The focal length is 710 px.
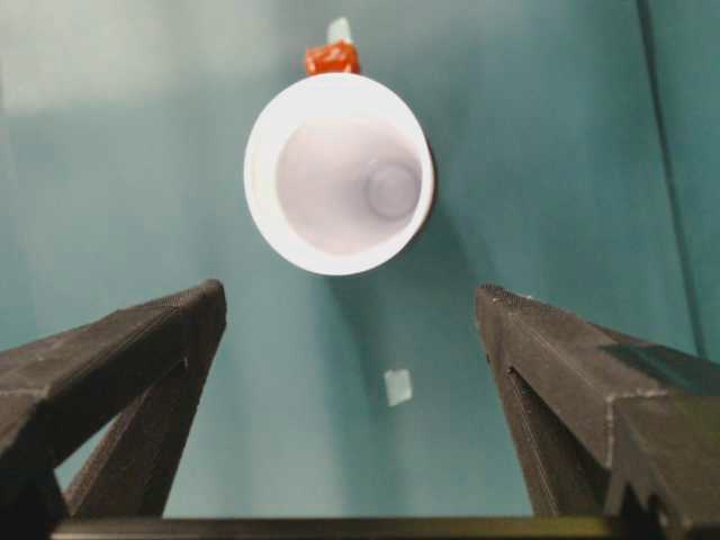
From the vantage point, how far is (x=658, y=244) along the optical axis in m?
0.35

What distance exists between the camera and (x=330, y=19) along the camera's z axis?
14.24 inches

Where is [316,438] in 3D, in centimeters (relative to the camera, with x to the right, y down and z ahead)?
(-3.0, 7.0, 36.5)

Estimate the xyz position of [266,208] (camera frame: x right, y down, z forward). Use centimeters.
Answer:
(-4.3, -3.7, 28.0)

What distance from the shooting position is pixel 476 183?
1.177 feet

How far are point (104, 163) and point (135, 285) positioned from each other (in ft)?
0.22

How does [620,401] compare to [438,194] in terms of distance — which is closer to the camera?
[620,401]

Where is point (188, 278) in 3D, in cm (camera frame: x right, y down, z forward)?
(-9.7, -1.3, 36.9)

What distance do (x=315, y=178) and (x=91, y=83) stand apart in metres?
0.15

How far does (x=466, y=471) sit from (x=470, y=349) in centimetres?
6.3

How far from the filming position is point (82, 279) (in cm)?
37.2

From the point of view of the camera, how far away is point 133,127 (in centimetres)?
36.9

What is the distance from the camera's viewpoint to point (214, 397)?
36.9cm

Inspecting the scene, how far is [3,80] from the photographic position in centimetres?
37.3

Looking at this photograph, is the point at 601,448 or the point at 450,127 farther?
the point at 450,127

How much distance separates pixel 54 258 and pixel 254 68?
147 millimetres

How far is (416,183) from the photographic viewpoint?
0.34m

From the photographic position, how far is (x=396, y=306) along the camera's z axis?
0.36 m

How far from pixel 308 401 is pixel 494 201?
0.14 meters

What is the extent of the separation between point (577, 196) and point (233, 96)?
7.26 inches

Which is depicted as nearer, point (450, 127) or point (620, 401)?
point (620, 401)
